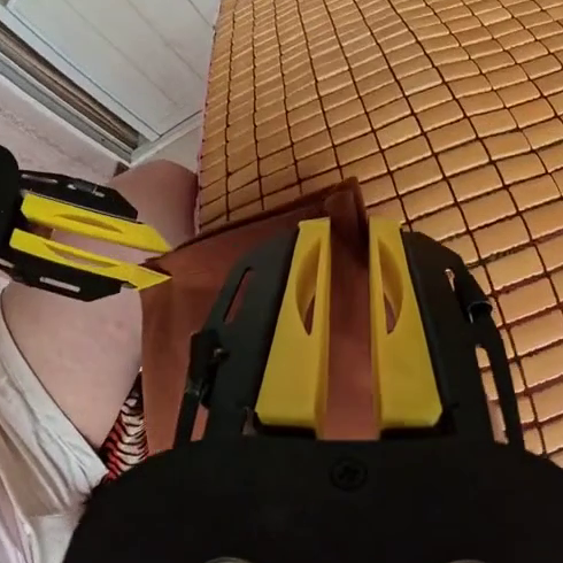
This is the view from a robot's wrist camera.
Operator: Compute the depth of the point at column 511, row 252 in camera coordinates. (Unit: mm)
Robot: 196 mm
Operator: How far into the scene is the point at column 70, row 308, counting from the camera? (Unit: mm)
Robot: 349 mm
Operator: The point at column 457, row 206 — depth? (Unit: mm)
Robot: 222 mm
